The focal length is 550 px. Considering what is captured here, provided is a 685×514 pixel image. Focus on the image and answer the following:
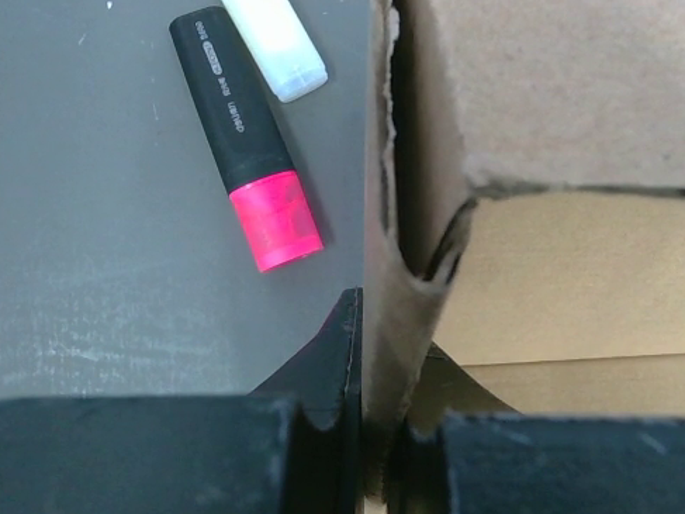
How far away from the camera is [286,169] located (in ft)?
0.68

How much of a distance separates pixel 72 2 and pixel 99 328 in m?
0.13

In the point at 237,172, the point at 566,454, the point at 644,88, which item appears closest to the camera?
the point at 566,454

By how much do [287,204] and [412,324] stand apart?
156 mm

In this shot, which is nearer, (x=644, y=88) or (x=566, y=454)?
(x=566, y=454)

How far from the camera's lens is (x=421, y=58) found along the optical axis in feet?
0.21

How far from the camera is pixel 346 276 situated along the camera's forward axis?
0.22m

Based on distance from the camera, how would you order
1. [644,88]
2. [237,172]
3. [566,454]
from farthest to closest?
[237,172] → [644,88] → [566,454]

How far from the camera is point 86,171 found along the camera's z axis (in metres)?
0.22

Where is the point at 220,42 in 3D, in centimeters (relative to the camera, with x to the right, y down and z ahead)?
(-4.7, -8.3, 21.1)

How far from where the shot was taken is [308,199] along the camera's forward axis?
222 mm

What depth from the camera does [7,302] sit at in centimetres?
21.4

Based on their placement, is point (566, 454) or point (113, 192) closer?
point (566, 454)

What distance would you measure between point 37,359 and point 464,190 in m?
0.21

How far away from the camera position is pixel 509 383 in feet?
0.71

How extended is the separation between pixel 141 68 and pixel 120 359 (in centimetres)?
11.5

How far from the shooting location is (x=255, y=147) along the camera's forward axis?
207mm

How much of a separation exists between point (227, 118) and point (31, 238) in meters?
0.09

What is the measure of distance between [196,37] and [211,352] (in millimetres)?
122

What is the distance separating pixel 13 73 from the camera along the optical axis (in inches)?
8.59

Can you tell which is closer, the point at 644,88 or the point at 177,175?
the point at 644,88

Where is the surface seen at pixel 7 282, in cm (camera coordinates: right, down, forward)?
(-12.7, 0.9, 21.5)

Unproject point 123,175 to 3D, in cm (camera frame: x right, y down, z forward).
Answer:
(-8.6, -3.2, 21.9)
